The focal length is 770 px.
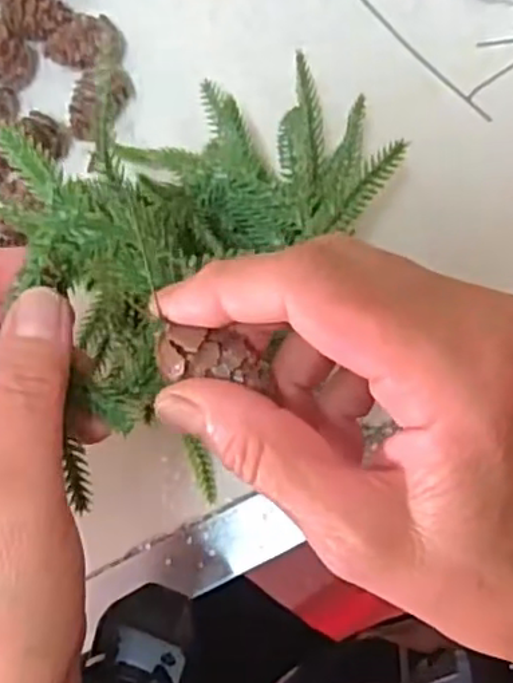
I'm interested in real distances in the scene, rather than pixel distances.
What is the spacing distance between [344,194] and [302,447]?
0.450 feet

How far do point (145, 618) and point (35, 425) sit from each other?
3.93 inches

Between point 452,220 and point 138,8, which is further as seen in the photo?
point 138,8

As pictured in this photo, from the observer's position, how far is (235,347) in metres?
0.194

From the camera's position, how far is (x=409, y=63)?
36.5 centimetres

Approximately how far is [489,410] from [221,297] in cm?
6.5

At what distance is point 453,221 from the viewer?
350mm

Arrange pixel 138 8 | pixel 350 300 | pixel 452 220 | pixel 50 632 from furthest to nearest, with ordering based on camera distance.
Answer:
pixel 138 8 > pixel 452 220 > pixel 50 632 > pixel 350 300

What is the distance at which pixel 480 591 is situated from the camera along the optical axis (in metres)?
0.168

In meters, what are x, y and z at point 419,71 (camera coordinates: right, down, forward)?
(0.075, -0.122, 0.363)

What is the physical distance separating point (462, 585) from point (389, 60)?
0.883ft

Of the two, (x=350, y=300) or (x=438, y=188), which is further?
(x=438, y=188)

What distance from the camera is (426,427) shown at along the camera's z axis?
0.161 metres

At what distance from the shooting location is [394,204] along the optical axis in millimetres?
352

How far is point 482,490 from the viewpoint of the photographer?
161mm

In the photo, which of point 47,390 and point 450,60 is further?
point 450,60

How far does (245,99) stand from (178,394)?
22.2 centimetres

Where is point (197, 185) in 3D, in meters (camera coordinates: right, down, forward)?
(-0.023, -0.061, 0.311)

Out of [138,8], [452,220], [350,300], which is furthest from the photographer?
[138,8]

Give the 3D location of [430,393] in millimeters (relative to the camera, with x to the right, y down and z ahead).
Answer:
(36, 11, 160)

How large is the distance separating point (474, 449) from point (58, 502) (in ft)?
0.339

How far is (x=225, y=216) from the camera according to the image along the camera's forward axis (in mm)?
318

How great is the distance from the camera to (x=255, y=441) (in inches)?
7.14
